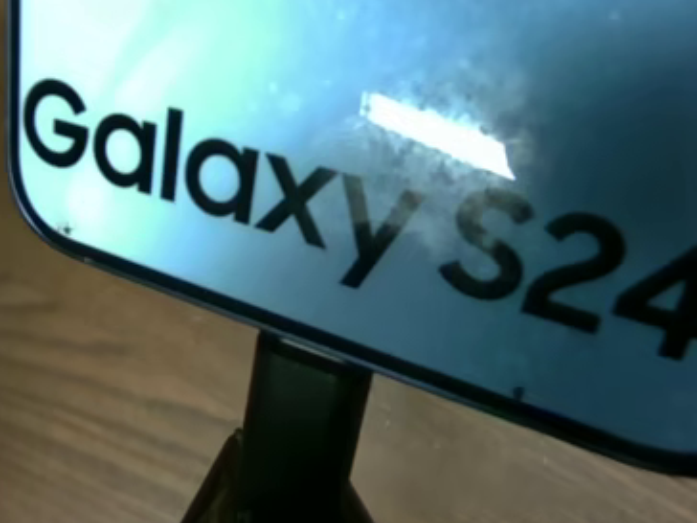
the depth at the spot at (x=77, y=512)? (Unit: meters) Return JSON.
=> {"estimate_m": 0.284}
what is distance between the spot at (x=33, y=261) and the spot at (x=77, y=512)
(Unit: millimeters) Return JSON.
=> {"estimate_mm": 125}
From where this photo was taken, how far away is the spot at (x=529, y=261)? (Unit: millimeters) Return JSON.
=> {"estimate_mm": 47}
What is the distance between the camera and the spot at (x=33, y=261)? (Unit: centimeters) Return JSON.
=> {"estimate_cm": 30.8}
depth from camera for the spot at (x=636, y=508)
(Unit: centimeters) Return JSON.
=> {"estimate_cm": 25.2}
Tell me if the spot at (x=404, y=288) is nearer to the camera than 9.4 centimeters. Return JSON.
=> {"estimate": true}
